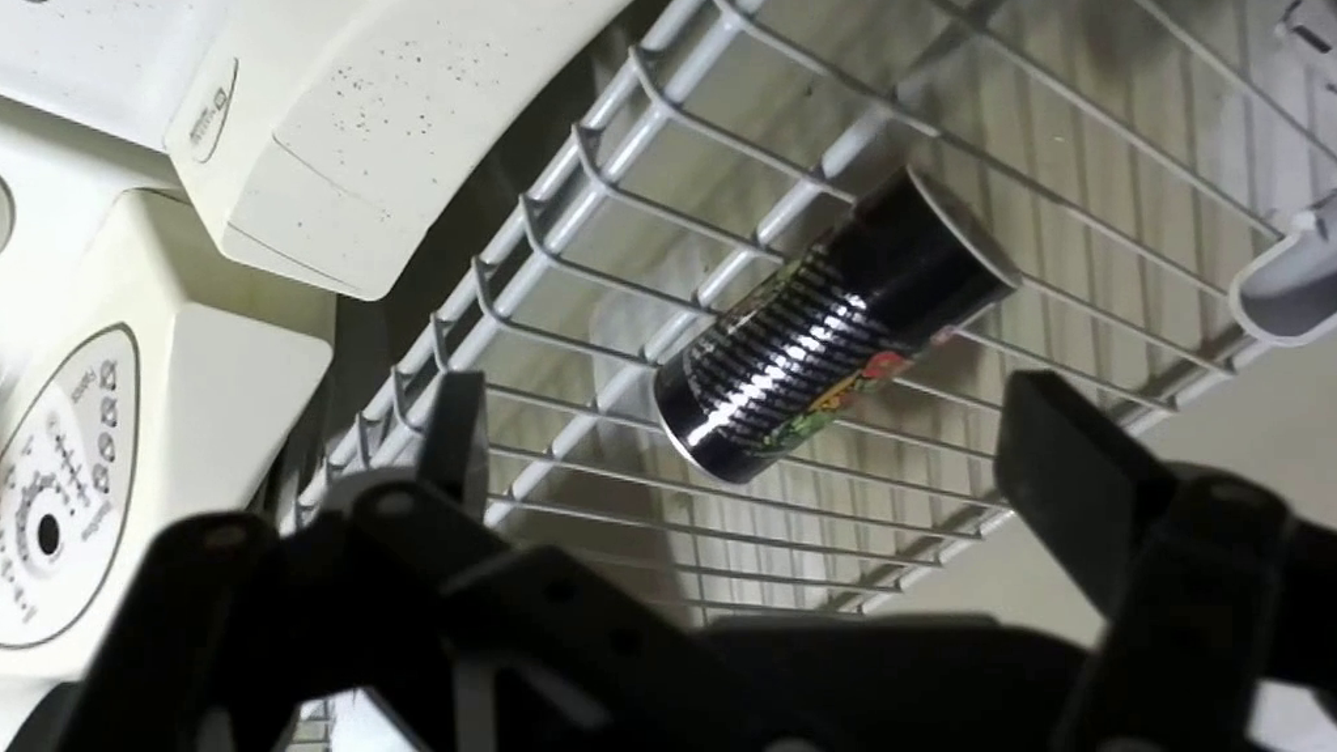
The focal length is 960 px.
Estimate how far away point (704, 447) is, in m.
0.255
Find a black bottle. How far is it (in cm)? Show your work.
Pixel: (826, 335)
Endpoints: (684, 456), (971, 215)
Size in the image = sqrt((971 - 684)^2 + (456 - 215)^2) = 375 px
Physical size: about 9.4 cm
Distance from the camera = focal length * physical size / size in the image = 960 * 9.4 / 375 = 24.1 cm
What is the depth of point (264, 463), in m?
0.590
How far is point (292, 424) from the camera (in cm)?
58.9
